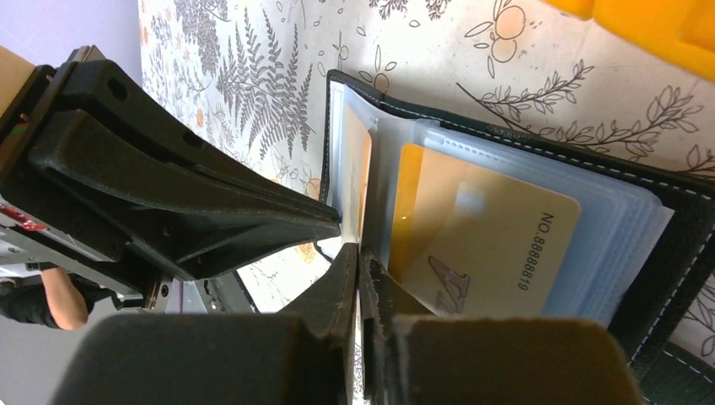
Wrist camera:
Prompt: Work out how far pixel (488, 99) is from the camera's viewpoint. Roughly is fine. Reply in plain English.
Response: The depth of pixel (488, 99) is 12 centimeters.

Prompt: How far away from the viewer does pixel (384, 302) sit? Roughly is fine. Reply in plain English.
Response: The z-distance from the camera to pixel (384, 302) is 9 centimeters.

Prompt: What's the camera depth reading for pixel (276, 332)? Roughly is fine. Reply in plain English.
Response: Looking through the camera, pixel (276, 332) is about 3 centimeters away.

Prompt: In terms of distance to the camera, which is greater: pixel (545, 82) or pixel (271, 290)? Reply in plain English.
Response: Between pixel (545, 82) and pixel (271, 290), the greater distance from the camera belongs to pixel (271, 290).

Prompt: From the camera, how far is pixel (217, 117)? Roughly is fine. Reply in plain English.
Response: The estimated depth of pixel (217, 117) from the camera is 34 centimeters.

